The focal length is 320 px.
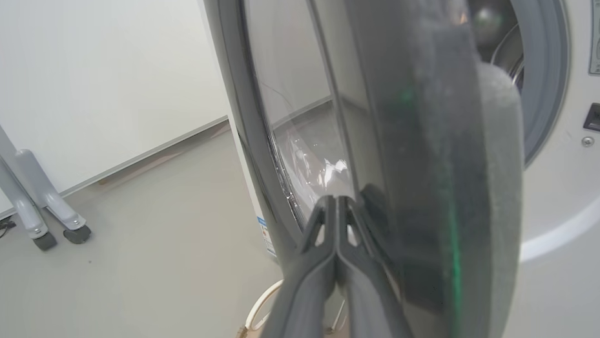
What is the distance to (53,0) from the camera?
0.807 meters

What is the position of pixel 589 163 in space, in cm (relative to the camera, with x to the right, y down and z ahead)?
(21.4, -0.4, 21.8)

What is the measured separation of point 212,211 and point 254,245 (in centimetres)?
19.1

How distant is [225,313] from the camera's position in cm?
54.8

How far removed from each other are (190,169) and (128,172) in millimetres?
217

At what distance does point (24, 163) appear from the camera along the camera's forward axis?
2.881 feet

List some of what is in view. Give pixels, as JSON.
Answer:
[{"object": "steel drum", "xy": [486, 15]}, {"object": "door", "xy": [459, 169]}]

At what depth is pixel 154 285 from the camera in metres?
0.628

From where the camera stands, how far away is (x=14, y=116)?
0.841 metres

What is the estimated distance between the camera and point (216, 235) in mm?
718

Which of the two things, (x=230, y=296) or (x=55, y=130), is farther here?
(x=55, y=130)

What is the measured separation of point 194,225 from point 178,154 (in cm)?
44.3

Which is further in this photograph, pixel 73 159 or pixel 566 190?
pixel 73 159

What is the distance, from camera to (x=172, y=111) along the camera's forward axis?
1.031 meters

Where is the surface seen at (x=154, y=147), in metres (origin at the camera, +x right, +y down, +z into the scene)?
(-0.461, -0.067, 1.037)

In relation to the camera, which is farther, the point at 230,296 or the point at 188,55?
the point at 188,55

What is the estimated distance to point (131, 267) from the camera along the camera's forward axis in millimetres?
696

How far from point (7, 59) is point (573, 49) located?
109.3cm
